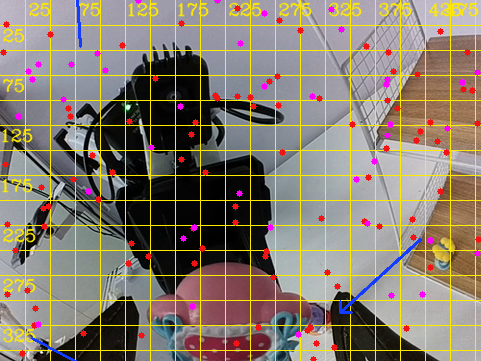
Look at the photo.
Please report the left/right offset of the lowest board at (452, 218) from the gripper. Right 331 mm.
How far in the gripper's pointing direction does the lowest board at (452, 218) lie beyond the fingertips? 173 mm.
